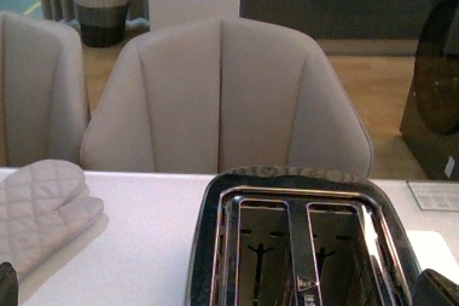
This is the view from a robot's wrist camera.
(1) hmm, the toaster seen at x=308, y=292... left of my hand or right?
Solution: That's right.
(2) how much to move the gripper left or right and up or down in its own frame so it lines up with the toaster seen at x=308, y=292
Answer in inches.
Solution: Move the gripper 3 in right and 6 in down.
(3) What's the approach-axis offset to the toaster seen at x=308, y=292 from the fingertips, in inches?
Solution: Looks like 6 in.
